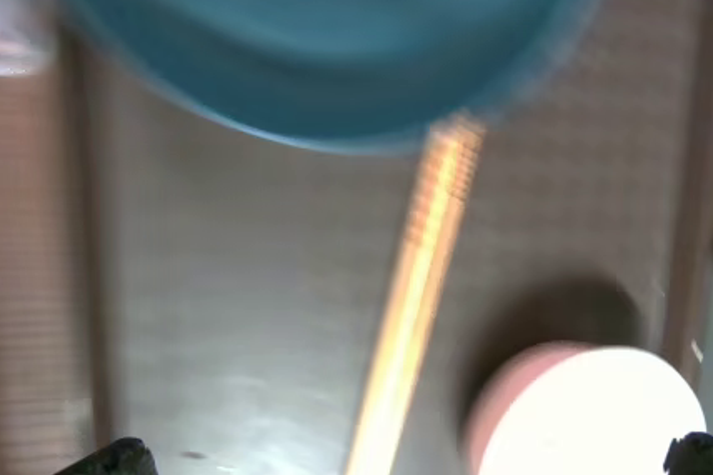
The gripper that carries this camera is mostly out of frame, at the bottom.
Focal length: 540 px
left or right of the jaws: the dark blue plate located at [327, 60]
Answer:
Left.
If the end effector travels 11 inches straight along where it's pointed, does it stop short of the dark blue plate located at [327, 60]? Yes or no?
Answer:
No.
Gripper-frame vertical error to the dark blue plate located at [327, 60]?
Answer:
Up: 2.1 inches.
